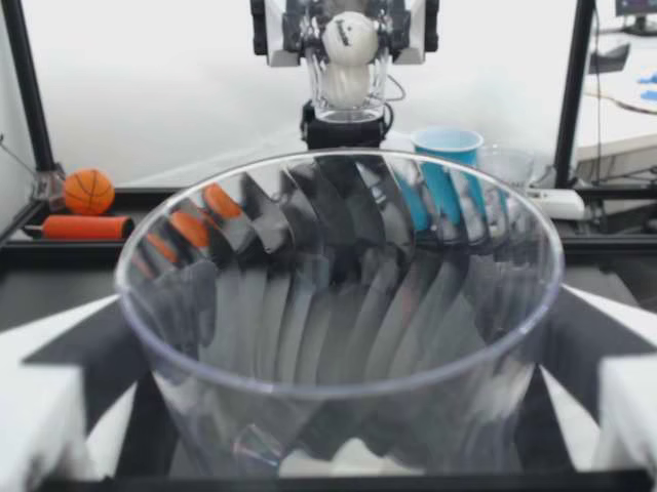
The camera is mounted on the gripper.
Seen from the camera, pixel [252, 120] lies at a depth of 42 inches.
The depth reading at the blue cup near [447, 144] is 34 inches.
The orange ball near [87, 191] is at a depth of 35 inches.
